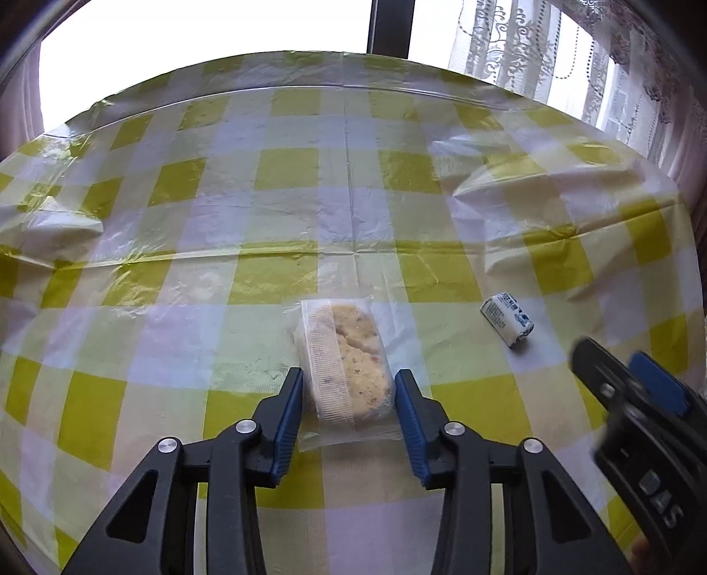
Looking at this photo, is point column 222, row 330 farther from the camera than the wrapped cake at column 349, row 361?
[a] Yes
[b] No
a
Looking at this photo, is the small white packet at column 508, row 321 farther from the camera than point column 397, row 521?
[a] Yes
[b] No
a
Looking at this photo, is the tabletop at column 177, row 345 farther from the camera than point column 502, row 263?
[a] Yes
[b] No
b
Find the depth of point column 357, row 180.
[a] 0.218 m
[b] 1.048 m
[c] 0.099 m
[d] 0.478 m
a
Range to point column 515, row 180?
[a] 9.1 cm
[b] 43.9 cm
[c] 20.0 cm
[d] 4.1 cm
c
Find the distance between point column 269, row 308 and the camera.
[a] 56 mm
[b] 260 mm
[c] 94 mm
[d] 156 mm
d
